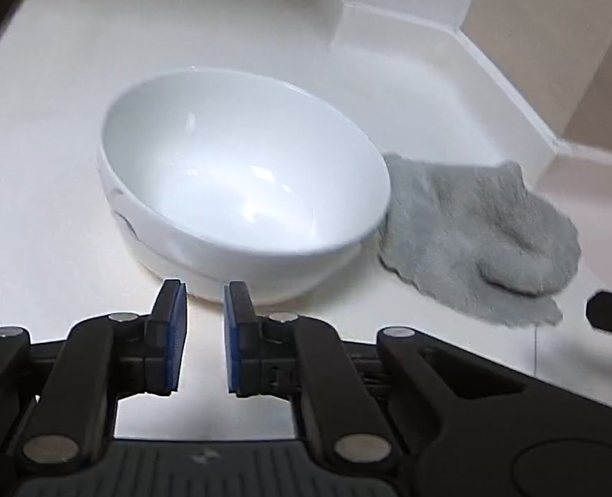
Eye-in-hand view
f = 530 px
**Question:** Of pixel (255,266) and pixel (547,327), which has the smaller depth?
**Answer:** Pixel (255,266) is the nearer one.

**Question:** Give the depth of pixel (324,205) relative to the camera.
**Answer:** It's 32.6cm away.

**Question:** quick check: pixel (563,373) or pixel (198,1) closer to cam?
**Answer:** Pixel (563,373) is the nearer one.

